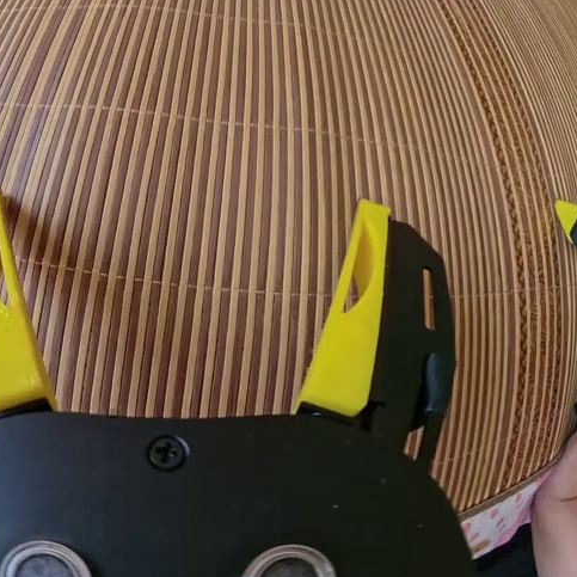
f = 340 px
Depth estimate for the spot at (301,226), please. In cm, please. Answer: Depth: 14.8 cm.
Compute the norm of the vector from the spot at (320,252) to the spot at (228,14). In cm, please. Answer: I get 14.9 cm.
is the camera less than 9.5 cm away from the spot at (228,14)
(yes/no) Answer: no
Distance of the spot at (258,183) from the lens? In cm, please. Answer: 14.6 cm or so.
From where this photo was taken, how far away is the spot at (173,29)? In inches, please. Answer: Depth: 5.7 in.
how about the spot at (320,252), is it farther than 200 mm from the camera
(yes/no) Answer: no
